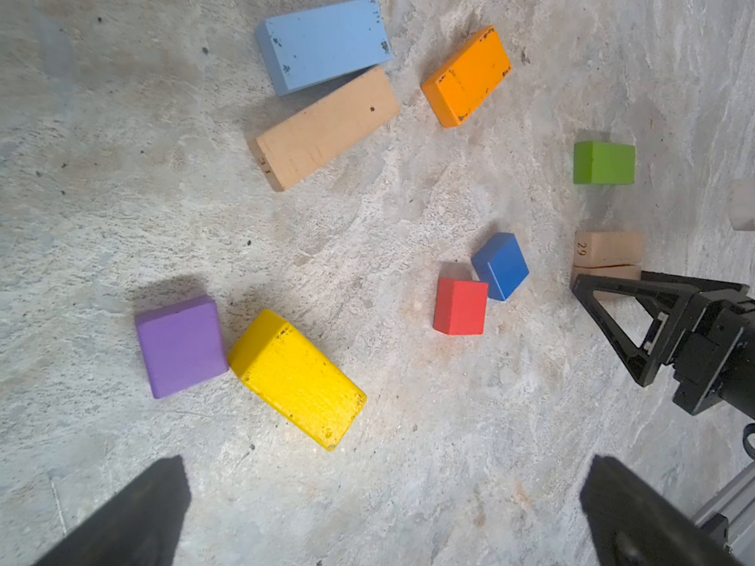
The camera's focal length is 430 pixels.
- Which direction, right or left, do you sweep the purple cube near (182, 345) to get it closer to the gripper, as the camera sees it?
- Right
- Would nudging the camera rightward bring the blue cube near (499, 265) closer to the middle of the view?
- Yes
- With y measured upward from the image's bottom edge, is the y of the blue cube near (499, 265) greater than the y of the yellow brick near (297, 378)?
- Yes
- Which side of the gripper, left or right, faces toward the orange brick near (466, 77) in the camera image?
- Right
- From the camera's view, to catch the blue cube near (499, 265) before it topples sideways into the yellow brick near (297, 378), put the support on its left or right side?
- Left
- Suppose a robot labels objects in order along a horizontal pass, and the light-blue brick near (323, 43) gets an earlier label than the purple cube near (182, 345). Did it start at the right or left?
- Right
